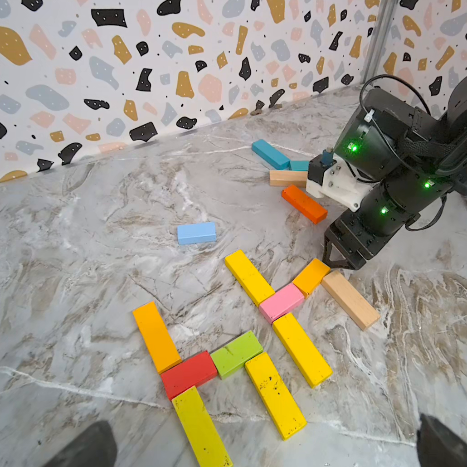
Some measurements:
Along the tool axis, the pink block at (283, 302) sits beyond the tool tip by 11.3 inches.
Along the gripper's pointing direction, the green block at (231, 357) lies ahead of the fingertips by 8.7 inches.
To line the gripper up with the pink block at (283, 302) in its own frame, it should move 1.0 inches to the right and 5.8 inches down.
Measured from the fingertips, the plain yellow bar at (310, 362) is 11.4 inches away.
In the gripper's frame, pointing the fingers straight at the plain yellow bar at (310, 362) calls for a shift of 2.2 inches to the right and 7.2 inches down.
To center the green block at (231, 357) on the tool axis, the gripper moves 1.6 inches to the left and 7.0 inches down.
